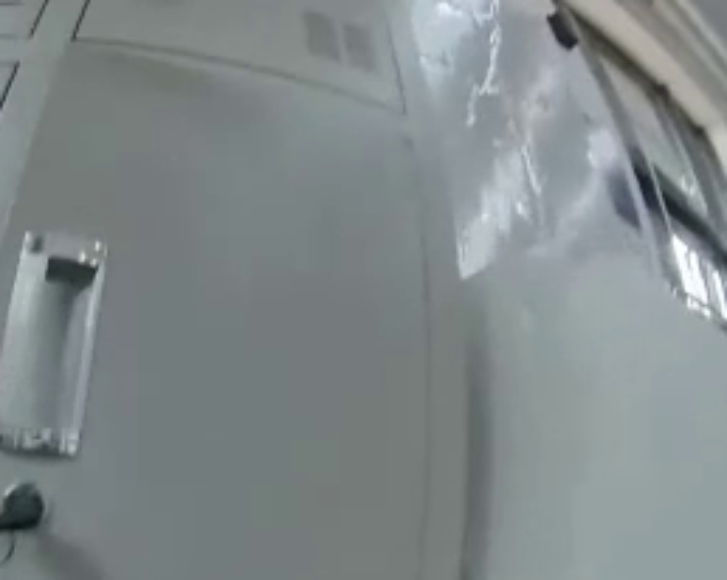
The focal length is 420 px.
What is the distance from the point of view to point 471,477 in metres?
0.291

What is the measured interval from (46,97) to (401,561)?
0.357 metres

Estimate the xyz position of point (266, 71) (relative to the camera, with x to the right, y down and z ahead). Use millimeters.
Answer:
(-63, -166, 319)

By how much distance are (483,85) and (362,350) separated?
0.331 m

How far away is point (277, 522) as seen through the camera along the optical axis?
0.196m

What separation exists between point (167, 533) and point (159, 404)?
6.4 cm

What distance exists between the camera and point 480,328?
33.4 cm

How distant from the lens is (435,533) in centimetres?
25.3

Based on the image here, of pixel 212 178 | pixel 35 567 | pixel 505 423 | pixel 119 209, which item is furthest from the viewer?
pixel 505 423

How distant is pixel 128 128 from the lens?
0.235 m

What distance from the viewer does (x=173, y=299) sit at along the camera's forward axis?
0.209 metres

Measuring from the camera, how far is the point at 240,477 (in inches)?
7.63

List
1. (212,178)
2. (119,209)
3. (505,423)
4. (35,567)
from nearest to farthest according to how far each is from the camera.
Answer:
(35,567)
(119,209)
(212,178)
(505,423)

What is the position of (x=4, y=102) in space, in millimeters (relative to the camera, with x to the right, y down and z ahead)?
(-211, -138, 213)

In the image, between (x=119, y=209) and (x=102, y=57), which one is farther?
(x=102, y=57)

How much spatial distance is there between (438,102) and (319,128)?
14.8 cm

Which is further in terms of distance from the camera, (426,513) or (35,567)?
(426,513)

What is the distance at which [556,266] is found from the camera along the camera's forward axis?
0.322m

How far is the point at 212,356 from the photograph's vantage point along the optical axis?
209 mm

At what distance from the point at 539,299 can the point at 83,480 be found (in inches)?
12.17

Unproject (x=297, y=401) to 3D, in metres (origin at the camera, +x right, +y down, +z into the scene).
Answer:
(-0.034, 0.059, 0.227)

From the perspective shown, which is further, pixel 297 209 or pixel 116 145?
pixel 297 209

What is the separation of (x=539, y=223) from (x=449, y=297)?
0.110 metres
